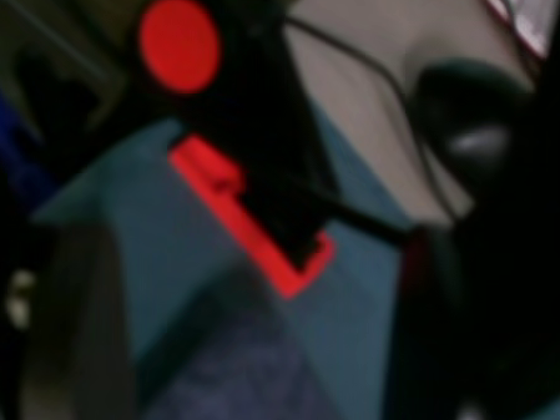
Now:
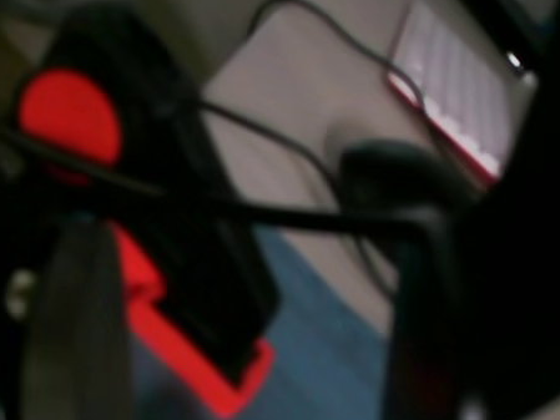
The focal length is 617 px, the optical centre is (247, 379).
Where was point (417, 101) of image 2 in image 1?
[508, 17]
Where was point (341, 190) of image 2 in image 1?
[412, 108]
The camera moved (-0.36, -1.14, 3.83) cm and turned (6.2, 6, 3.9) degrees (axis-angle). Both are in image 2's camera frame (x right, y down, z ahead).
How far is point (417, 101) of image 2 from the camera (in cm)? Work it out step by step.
Same point in image 1: (508, 17)
Lens distortion: too large to triangulate
Depth by eye ≈ 43.1 cm
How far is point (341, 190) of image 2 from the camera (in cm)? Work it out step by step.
Same point in image 1: (412, 108)
Lens distortion: too large to triangulate
Depth by eye ≈ 28.6 cm
